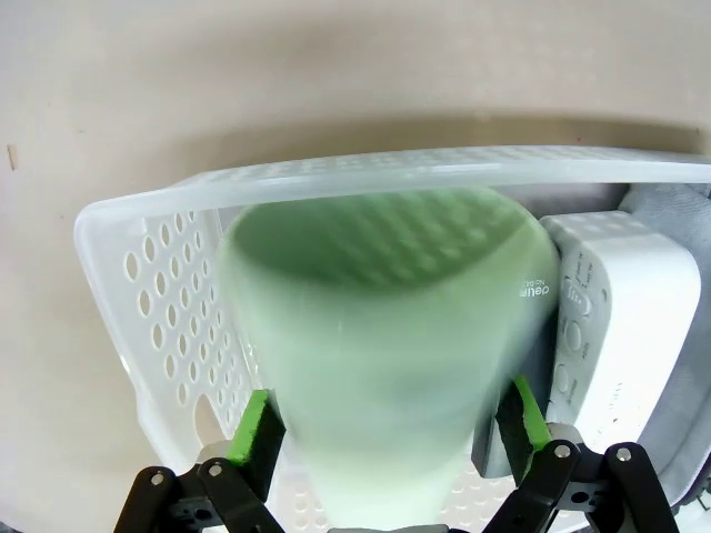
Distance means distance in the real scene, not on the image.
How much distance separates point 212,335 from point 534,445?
0.126 meters

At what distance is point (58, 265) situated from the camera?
0.539 feet

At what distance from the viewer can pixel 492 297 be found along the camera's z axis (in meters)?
0.109

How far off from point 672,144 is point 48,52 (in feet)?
1.016

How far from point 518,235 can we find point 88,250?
0.380 feet

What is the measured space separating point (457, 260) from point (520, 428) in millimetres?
59

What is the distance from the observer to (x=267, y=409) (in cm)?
13.3

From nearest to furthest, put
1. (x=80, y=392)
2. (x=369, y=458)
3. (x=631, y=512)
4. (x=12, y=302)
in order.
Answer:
(x=631, y=512), (x=369, y=458), (x=12, y=302), (x=80, y=392)

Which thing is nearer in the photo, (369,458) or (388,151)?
(369,458)

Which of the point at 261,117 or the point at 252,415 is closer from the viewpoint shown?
the point at 252,415

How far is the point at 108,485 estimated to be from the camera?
0.245 meters

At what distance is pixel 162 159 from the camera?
0.489ft

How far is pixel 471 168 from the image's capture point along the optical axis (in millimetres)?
91

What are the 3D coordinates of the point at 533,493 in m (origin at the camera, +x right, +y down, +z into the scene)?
(0.044, 0.055, 0.082)

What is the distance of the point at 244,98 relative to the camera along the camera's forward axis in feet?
0.467

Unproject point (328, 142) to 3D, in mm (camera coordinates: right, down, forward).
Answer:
(-11, -51, 153)

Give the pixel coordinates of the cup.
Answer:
[383,333]

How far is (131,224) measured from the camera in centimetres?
9.5
